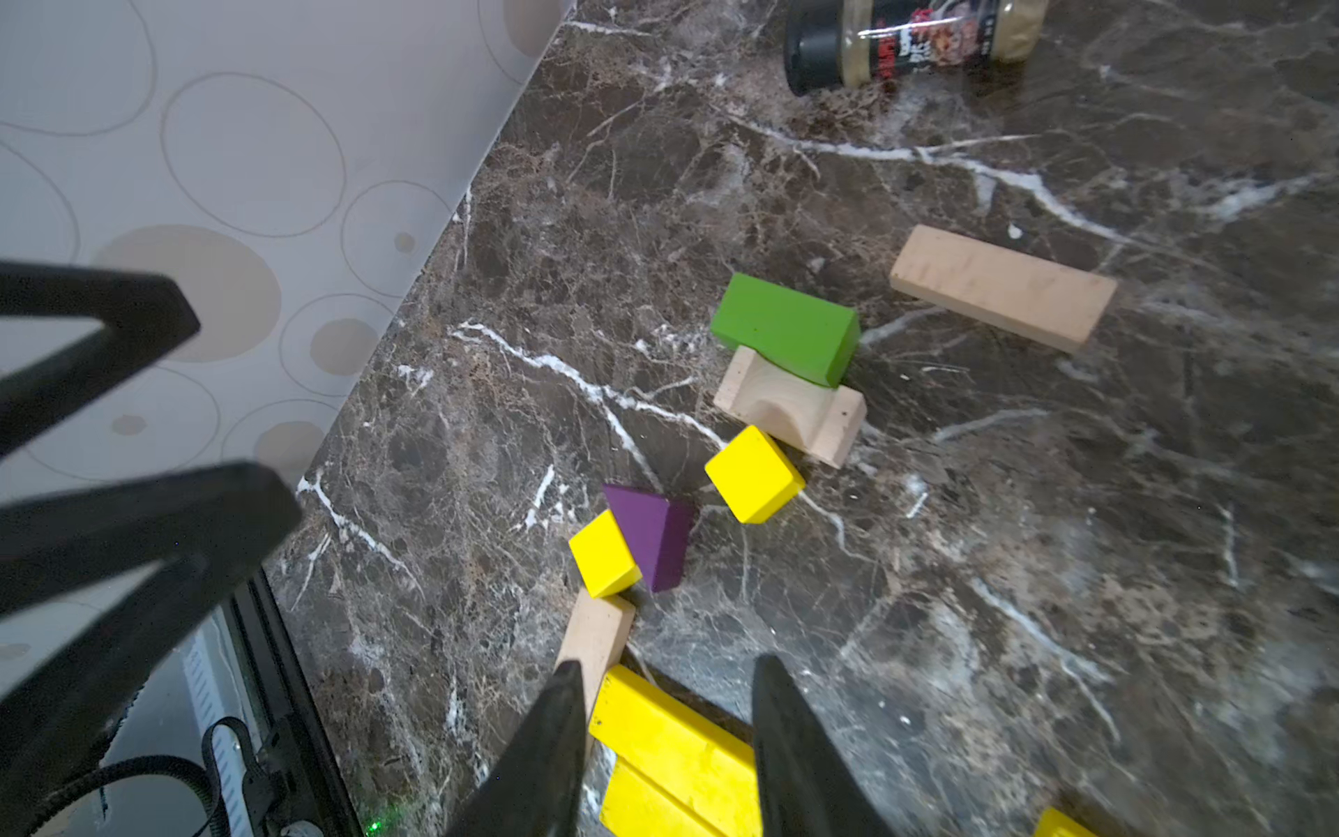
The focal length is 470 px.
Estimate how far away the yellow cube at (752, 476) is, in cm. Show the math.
True size ≈ 3.2 cm
Opposite edges: (724, 500), (781, 452)
Size in the image = √((781 − 724)² + (500 − 452)²) = 75 px
Depth = focal length × true size ÷ size in the image = 470 × 3.2 ÷ 75 = 20.1 cm
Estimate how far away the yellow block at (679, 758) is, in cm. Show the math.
True size ≈ 3.5 cm
Opposite edges: (660, 787), (706, 721)
Size in the image = √((706 − 660)² + (787 − 721)²) = 80 px
Depth = focal length × true size ÷ size in the image = 470 × 3.5 ÷ 80 = 20.6 cm
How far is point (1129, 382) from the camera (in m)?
0.178
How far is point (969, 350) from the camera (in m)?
0.203
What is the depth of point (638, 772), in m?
0.218
